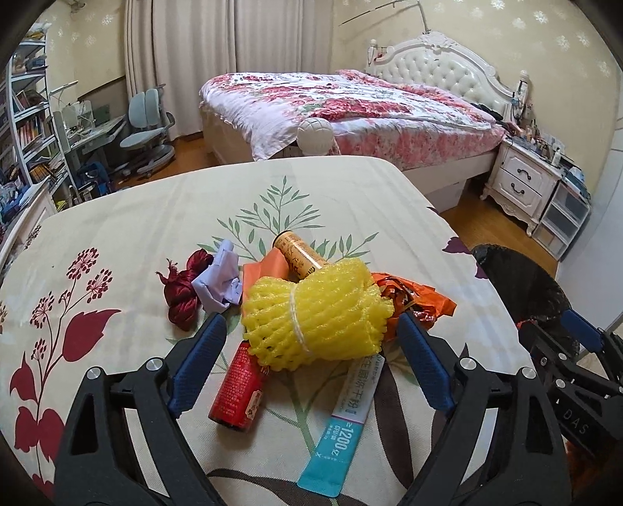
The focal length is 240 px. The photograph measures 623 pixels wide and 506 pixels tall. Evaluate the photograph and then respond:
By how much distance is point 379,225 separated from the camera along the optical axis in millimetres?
240

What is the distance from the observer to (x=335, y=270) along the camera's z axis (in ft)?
0.383

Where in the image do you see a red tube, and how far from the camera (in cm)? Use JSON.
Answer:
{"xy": [240, 389], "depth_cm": 10.5}

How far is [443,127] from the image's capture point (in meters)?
0.827

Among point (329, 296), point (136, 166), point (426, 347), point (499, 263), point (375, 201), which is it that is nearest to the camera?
point (426, 347)

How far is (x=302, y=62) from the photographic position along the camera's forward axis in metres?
2.333

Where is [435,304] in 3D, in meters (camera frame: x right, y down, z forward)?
(0.075, 0.032, 0.130)

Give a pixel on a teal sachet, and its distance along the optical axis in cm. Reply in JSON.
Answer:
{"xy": [343, 424], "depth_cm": 10.4}

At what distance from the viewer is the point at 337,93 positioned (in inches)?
34.66

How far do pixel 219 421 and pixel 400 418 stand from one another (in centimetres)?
10.3

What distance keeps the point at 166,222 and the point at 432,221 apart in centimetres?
30.7

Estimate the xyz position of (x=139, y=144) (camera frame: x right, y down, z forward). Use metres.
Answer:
(-1.501, -0.926, 1.541)

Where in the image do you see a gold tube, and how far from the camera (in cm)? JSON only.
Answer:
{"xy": [298, 259], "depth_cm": 17.5}

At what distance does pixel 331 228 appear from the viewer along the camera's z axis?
0.233m

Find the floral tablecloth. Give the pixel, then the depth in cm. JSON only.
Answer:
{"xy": [117, 234], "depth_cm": 22.4}

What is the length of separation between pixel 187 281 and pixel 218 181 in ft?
0.615

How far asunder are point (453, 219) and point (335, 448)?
1.549m

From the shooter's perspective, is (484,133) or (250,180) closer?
(250,180)

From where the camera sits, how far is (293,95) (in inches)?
28.53

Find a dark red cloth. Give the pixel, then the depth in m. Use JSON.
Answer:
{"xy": [185, 292], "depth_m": 0.150}

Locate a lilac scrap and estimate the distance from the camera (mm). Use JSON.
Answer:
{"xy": [220, 282], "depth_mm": 155}

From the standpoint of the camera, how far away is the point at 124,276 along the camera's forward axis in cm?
17.9

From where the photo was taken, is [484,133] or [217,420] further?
[484,133]
